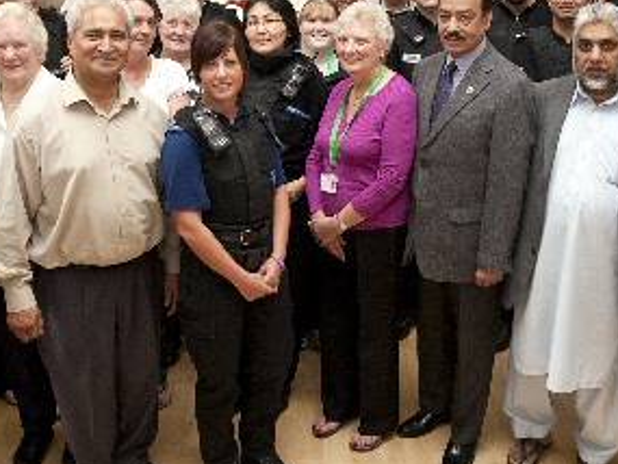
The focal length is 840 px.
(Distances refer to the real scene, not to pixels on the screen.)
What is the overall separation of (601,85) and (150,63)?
166cm

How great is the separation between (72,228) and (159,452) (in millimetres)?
1117

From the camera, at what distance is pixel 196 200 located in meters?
2.51

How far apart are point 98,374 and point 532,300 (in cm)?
144

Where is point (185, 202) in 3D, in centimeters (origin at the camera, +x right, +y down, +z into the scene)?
(-36, -9, 250)

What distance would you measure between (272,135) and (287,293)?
534mm

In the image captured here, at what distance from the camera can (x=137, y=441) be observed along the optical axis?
2.95m

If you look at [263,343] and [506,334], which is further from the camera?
[506,334]

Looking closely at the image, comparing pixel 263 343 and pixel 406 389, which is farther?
pixel 406 389

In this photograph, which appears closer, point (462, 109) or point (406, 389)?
point (462, 109)

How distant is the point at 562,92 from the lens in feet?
8.73

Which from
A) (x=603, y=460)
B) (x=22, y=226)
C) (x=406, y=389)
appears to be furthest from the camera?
(x=406, y=389)

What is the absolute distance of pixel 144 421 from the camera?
293 cm

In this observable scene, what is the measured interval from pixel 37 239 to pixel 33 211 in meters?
0.09

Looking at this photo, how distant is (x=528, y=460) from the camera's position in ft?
10.1

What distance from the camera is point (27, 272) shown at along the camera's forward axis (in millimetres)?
2562

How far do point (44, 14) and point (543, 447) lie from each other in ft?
11.4

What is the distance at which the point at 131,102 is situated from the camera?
2537mm

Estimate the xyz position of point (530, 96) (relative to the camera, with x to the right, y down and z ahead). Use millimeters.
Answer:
(717, -440, 2663)

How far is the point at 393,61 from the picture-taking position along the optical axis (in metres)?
3.82

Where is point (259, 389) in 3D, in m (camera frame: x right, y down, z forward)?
(-0.17, 0.53, 2.91)

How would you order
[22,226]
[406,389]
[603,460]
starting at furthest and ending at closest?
[406,389] > [603,460] > [22,226]

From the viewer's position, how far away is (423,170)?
2.77 meters
